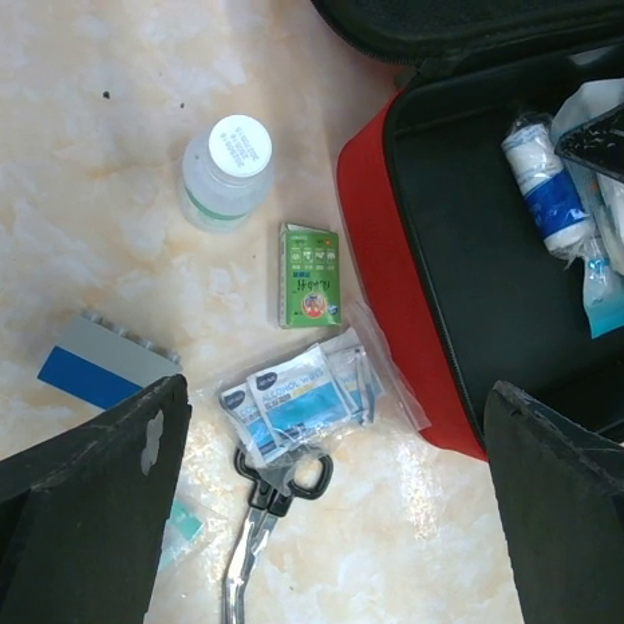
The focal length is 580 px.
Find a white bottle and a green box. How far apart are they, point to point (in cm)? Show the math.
White bottle: pixel (228, 173), depth ~ 25.8 cm
Green box: pixel (311, 255), depth ~ 35.1 cm
Difference across the image ~ 4.3 cm
Depth difference = 35.1 - 25.8 = 9.3 cm
Distance = sqrt(difference across the image**2 + depth difference**2) = sqrt(4.3**2 + 9.3**2) = 10.2 cm
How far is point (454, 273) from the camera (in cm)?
39.2
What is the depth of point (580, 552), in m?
0.091
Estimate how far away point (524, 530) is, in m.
0.116
